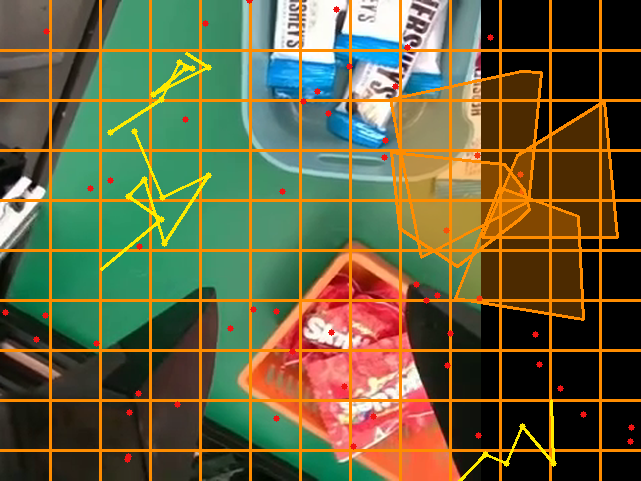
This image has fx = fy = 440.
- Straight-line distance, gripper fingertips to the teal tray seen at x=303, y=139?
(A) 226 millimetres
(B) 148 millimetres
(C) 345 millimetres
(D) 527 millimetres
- B
